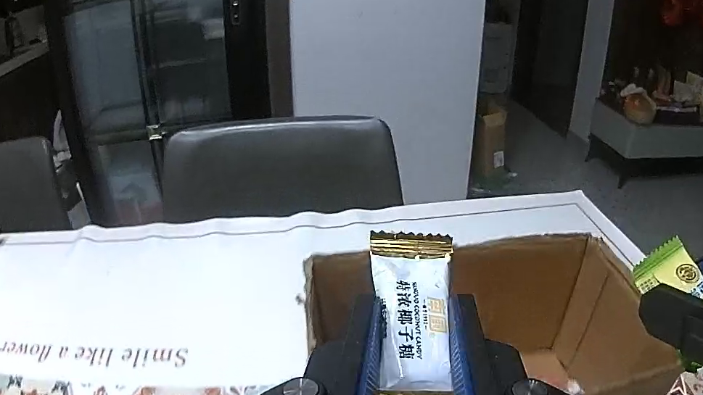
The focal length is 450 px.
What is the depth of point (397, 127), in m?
1.419
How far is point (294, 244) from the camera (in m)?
0.561
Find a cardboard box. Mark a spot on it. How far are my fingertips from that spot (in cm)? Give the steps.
Where the fingertips would meet: pixel (413, 310), depth ≈ 13.1 cm
Cardboard box: pixel (490, 115), depth ≈ 149.7 cm
Ahead = object depth - fingertip depth = 149.7 - 13.1 = 136.6 cm
Right of the fingertips ≈ 26.0 cm
Down from the fingertips ≈ -30.5 cm
Distance = √(ahead² + right² + down²) = √(136.6² + 26.0² + (-30.5)²) = 142.4 cm
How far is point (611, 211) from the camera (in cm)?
205.5
